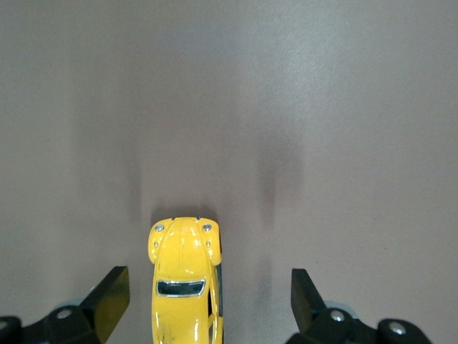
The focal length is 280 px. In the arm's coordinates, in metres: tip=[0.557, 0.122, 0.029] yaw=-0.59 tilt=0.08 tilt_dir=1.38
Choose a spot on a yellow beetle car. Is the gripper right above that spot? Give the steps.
Yellow beetle car: pixel (184, 282)
Spot straight below the gripper: (213, 270)
Offset right in the picture ≈ -0.017 m
Offset up in the picture ≈ -0.004 m
Picture right, in the arm's axes = (cos(yaw), sin(yaw)) = (cos(-0.59), sin(-0.59)) = (0.831, -0.556)
Picture up, in the arm's axes = (-sin(yaw), cos(yaw)) = (0.556, 0.831)
Move = offset right × picture right + offset up × picture up = -0.017 × (0.831, -0.556) + (-0.004) × (0.556, 0.831) = (-0.016, 0.006) m
Target = tip + move = (0.557, 0.122) + (-0.016, 0.006) = (0.541, 0.128) m
Length of the move = √((-0.016)² + 0.006²) = 0.017 m
Lined up (within 0.02 m)? 0.017 < 0.02, so yes
